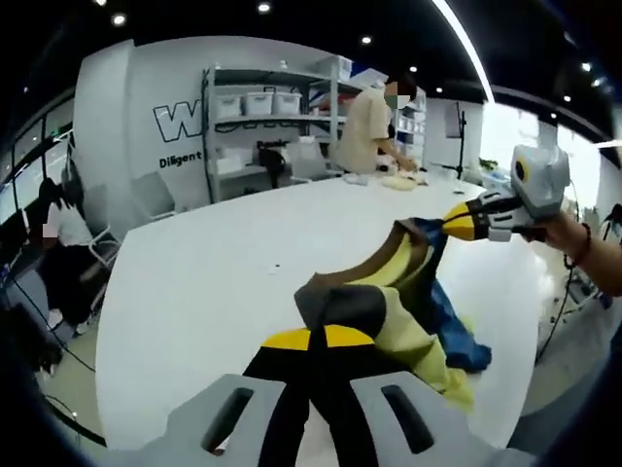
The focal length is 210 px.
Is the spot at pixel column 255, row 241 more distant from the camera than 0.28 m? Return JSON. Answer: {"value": true}
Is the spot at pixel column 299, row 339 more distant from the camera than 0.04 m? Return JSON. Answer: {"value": true}
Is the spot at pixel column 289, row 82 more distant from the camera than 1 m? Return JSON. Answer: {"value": true}
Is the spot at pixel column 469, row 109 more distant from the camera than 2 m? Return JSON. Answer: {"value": true}
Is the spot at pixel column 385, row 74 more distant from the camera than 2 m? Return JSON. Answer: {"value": true}
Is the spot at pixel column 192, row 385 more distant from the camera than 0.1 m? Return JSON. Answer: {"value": true}
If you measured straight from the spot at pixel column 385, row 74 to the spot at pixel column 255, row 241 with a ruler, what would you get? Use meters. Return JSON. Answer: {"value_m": 4.72}
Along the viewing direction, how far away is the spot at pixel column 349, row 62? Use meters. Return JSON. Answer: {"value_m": 2.17}
